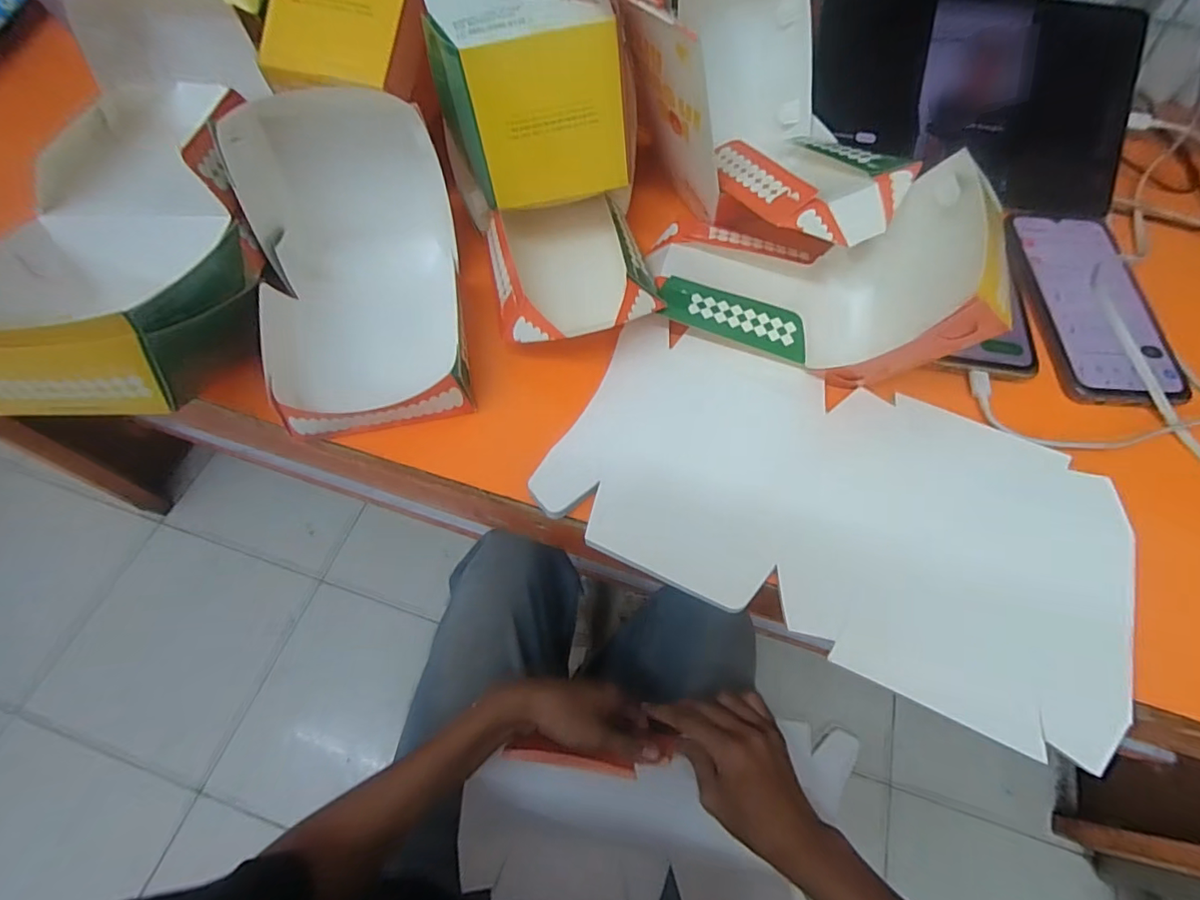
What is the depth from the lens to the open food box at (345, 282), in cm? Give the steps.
Edges: (316, 86), (383, 425)
True size parallel to the image plane ≈ 21.2 cm
Size in pixels = sqrt((383 - 316)^2 + (425 - 86)^2) = 346 px
Focal length ≈ 530 px
Depth = focal length * true size / size in pixels = 530 * 21.2 / 346 = 32.5 cm
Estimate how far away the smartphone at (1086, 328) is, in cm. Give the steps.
Edges: (1014, 217), (1186, 402)
True size parallel to the image plane ≈ 18.4 cm
Size in pixels = sqrt((1186 - 1014)^2 + (402 - 217)^2) = 253 px
Depth = focal length * true size / size in pixels = 530 * 18.4 / 253 = 38.5 cm
